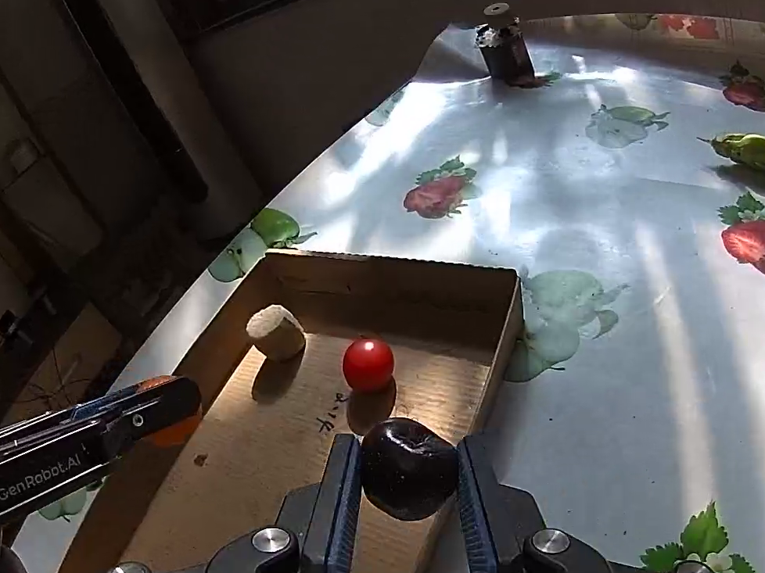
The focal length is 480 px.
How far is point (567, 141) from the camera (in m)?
0.40
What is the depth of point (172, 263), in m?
1.66
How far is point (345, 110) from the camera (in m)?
1.57
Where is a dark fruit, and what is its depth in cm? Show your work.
Pixel: (408, 468)
Edges: (360, 440), (449, 499)
Size in the image = √((449 − 360)² + (499 − 440)²) = 107 px
Real size ≈ 2.7 cm
Distance from the camera = focal length × real size / size in the image = 480 × 2.7 / 107 = 12.1 cm
